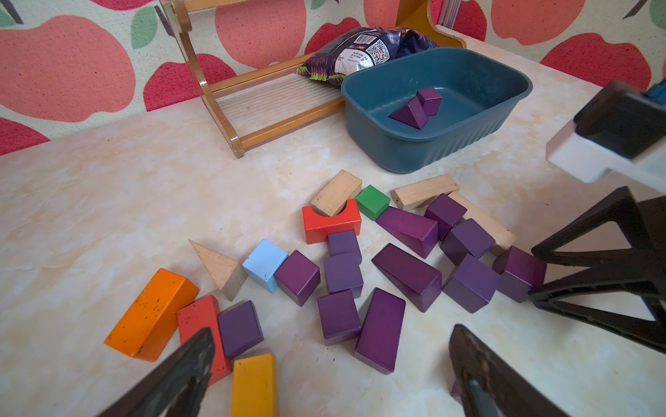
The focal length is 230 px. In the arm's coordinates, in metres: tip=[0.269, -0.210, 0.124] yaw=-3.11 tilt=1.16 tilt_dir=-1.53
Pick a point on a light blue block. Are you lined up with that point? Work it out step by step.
Light blue block: at (267, 256)
Where the gripper would land if lowered straight down: (331, 371)
Gap right in the image ≈ -0.057 m
Gap up in the image ≈ 0.078 m
Image right, in the arm's axes = (cos(yaw), sin(yaw)) = (cos(-3.11), sin(-3.11)) = (-1.000, -0.032)
Image up, in the arm's axes = (-sin(yaw), cos(yaw)) = (0.032, -1.000)
Move = gap right × image right + gap up × image up = -0.057 × (-1.000, -0.032) + 0.078 × (0.032, -1.000) = (0.059, -0.076) m
Goal = tip + move = (0.269, -0.210) + (0.059, -0.076) = (0.328, -0.286) m
Distance to move = √(0.059² + (-0.076)²) = 0.096 m
Lined up (within 0.02 m)? 0.096 ≥ 0.02, so no
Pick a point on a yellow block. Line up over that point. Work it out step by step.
Yellow block: at (255, 377)
Where the gripper would land if lowered straight down: (331, 371)
Gap right in the image ≈ -0.055 m
Gap up in the image ≈ -0.005 m
Image right, in the arm's axes = (cos(yaw), sin(yaw)) = (cos(-3.11), sin(-3.11)) = (-1.000, -0.032)
Image up, in the arm's axes = (-sin(yaw), cos(yaw)) = (0.032, -1.000)
Move = gap right × image right + gap up × image up = -0.055 × (-1.000, -0.032) + (-0.005) × (0.032, -1.000) = (0.055, 0.007) m
Goal = tip + move = (0.269, -0.210) + (0.055, 0.007) = (0.324, -0.203) m
Distance to move = √(0.055² + 0.007²) = 0.055 m
Lined up already (within 0.02 m)? 0.055 ≥ 0.02, so no
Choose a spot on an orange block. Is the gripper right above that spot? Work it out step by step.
Orange block: at (139, 336)
Where the gripper would land if lowered straight down: (331, 371)
Gap right in the image ≈ -0.144 m
Gap up in the image ≈ 0.018 m
Image right, in the arm's axes = (cos(yaw), sin(yaw)) = (cos(-3.11), sin(-3.11)) = (-1.000, -0.032)
Image up, in the arm's axes = (-sin(yaw), cos(yaw)) = (0.032, -1.000)
Move = gap right × image right + gap up × image up = -0.144 × (-1.000, -0.032) + 0.018 × (0.032, -1.000) = (0.145, -0.013) m
Goal = tip + move = (0.269, -0.210) + (0.145, -0.013) = (0.414, -0.223) m
Distance to move = √(0.145² + (-0.013)²) = 0.146 m
Lined up (within 0.02 m)? 0.146 ≥ 0.02, so no
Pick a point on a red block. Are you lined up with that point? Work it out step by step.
Red block: at (197, 316)
Where the gripper would land if lowered straight down: (331, 371)
Gap right in the image ≈ -0.111 m
Gap up in the image ≈ 0.035 m
Image right, in the arm's axes = (cos(yaw), sin(yaw)) = (cos(-3.11), sin(-3.11)) = (-1.000, -0.032)
Image up, in the arm's axes = (-sin(yaw), cos(yaw)) = (0.032, -1.000)
Move = gap right × image right + gap up × image up = -0.111 × (-1.000, -0.032) + 0.035 × (0.032, -1.000) = (0.112, -0.031) m
Goal = tip + move = (0.269, -0.210) + (0.112, -0.031) = (0.381, -0.241) m
Distance to move = √(0.112² + (-0.031)²) = 0.116 m
Lined up (within 0.02 m)? 0.116 ≥ 0.02, so no
